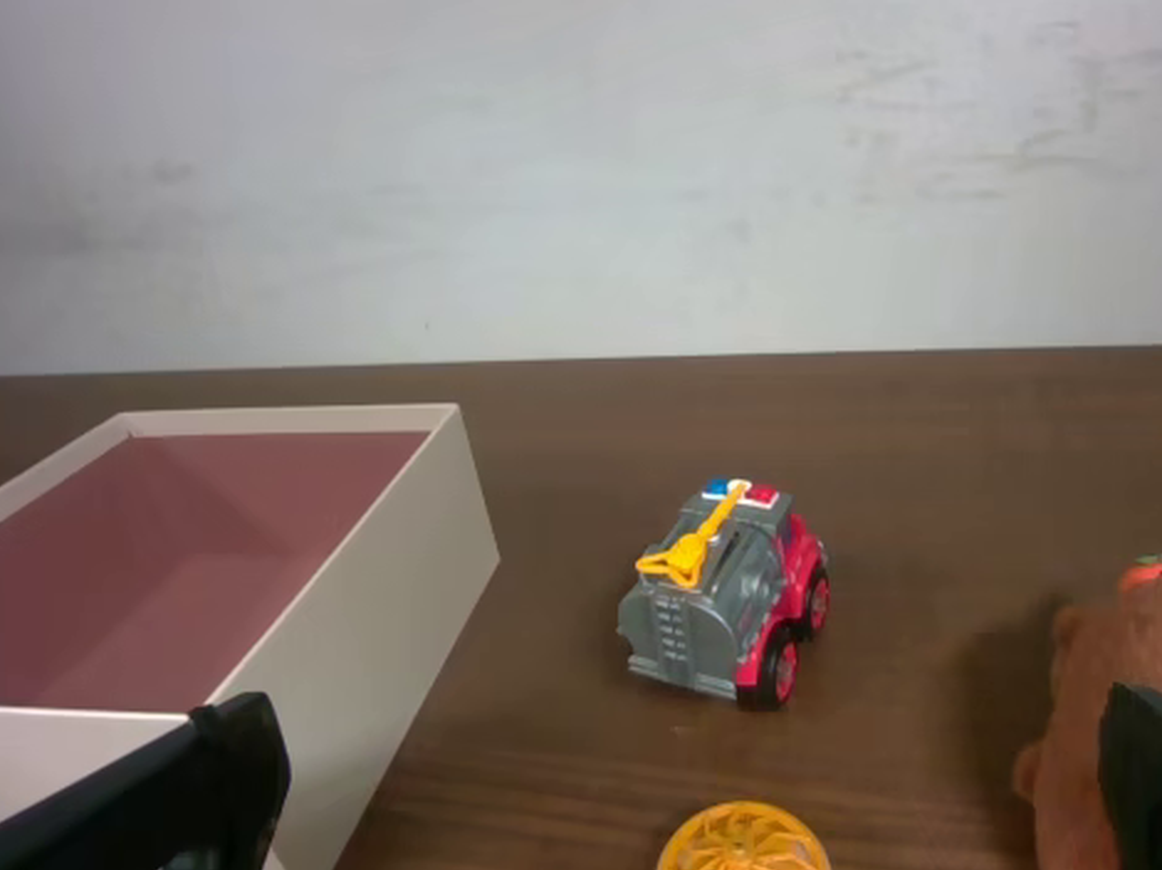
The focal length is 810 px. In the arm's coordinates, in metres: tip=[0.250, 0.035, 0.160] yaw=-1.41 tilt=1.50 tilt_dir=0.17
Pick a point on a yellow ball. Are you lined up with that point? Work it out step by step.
Yellow ball: at (747, 851)
Where the gripper would land, going straight down: below the image
Error right in the image: about 0.008 m
Error up in the image: about 0.085 m
Image right, in the arm's axes = (cos(yaw), sin(yaw)) = (cos(-1.41), sin(-1.41)) = (0.160, -0.987)
Image up, in the arm's axes = (-sin(yaw), cos(yaw)) = (0.987, 0.160)
Move = error right * image right + error up * image up = 0.008 * (0.160, -0.987) + 0.085 * (0.987, 0.160) = (0.085, 0.006) m
Target = tip + move = (0.250, 0.035) + (0.085, 0.006) = (0.335, 0.041) m
Length of the move = sqrt(0.085^2 + 0.006^2) = 0.085 m
Lined up (within 0.02 m)? 0.085 >= 0.02, so no
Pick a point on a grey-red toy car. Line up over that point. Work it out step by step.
Grey-red toy car: at (730, 594)
Where the gripper would land, going straight down: below the image
Error right in the image: about 0.009 m
Error up in the image: about 0.163 m
Image right, in the arm's axes = (cos(yaw), sin(yaw)) = (cos(-1.41), sin(-1.41)) = (0.160, -0.987)
Image up, in the arm's axes = (-sin(yaw), cos(yaw)) = (0.987, 0.160)
Move = error right * image right + error up * image up = 0.009 * (0.160, -0.987) + 0.163 * (0.987, 0.160) = (0.162, 0.017) m
Target = tip + move = (0.250, 0.035) + (0.162, 0.017) = (0.412, 0.052) m
Length of the move = sqrt(0.162^2 + 0.017^2) = 0.163 m
Lined up before moving (within 0.02 m)? 0.163 >= 0.02, so no
